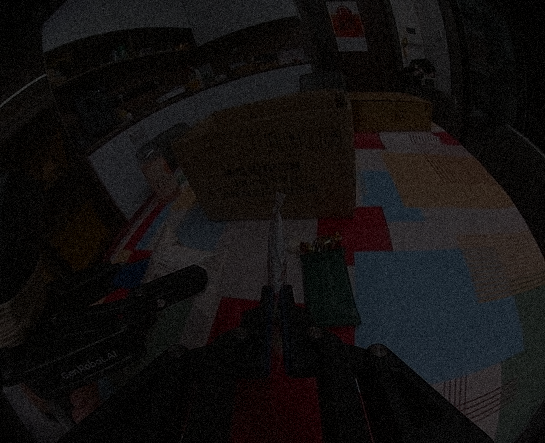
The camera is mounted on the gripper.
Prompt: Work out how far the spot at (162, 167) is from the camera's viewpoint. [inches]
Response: 16.0 inches

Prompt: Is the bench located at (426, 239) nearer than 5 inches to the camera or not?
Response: no

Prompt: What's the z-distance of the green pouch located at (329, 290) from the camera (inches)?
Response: 8.0 inches

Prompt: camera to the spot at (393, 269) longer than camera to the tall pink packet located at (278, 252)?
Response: yes

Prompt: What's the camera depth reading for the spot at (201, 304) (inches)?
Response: 5.2 inches

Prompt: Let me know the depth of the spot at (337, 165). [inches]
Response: 8.6 inches

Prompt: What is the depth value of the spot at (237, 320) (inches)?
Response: 8.3 inches

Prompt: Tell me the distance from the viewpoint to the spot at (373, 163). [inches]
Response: 14.3 inches

